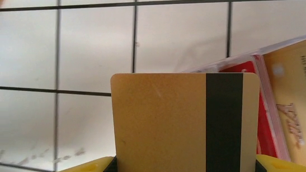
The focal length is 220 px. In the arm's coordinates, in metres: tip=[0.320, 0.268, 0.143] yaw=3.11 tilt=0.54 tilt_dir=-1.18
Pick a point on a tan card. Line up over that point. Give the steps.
Tan card: pixel (159, 139)
Spot straight below the gripper: (183, 167)
Error right in the picture: about -0.004 m
Error up in the picture: about 0.015 m
Picture right, in the arm's axes = (cos(yaw), sin(yaw)) = (cos(3.11), sin(3.11)) = (-1.000, 0.032)
Picture up, in the arm's axes = (-sin(yaw), cos(yaw)) = (-0.032, -1.000)
Move = error right * picture right + error up * picture up = -0.004 * (-1.000, 0.032) + 0.015 * (-0.032, -1.000) = (0.004, -0.015) m
Goal = tip + move = (0.320, 0.268) + (0.004, -0.015) = (0.324, 0.253) m
Distance to move = sqrt(0.004^2 + (-0.015)^2) = 0.016 m
Lined up before the move (within 0.02 m)? 0.016 < 0.02, so yes
